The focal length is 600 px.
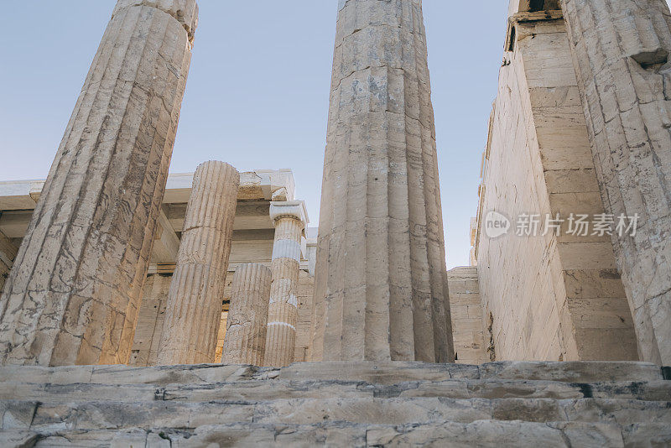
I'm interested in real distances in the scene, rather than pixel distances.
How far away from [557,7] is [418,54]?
3852mm

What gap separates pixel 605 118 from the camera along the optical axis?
272 inches

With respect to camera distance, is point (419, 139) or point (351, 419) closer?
point (351, 419)

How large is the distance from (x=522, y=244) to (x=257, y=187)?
35.4 ft

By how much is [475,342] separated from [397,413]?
41.6ft

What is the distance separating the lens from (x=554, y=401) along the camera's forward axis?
4.33 metres

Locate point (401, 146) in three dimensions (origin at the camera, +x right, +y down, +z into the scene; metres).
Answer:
(0.82, -0.97, 7.51)

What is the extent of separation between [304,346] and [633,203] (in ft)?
50.7

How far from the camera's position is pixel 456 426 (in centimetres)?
385

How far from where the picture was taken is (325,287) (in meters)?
6.64

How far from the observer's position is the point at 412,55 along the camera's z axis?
8641 millimetres

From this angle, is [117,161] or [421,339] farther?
[117,161]

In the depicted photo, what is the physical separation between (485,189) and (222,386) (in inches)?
487

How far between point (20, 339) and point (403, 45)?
20.3 feet

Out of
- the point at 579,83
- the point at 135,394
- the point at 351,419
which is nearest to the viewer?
the point at 351,419

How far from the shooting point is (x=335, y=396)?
4.81 m

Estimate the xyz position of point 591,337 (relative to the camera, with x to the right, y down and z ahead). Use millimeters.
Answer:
(3355, 1488, 7902)

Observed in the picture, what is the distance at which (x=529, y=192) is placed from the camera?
33.8 ft

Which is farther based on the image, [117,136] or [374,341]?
[117,136]

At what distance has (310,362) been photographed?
5641 mm

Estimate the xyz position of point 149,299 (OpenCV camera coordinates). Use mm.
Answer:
(-6940, 2835, 22547)

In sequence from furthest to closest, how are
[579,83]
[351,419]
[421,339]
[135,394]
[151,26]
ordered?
[151,26] → [579,83] → [421,339] → [135,394] → [351,419]

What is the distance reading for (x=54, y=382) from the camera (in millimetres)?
5918
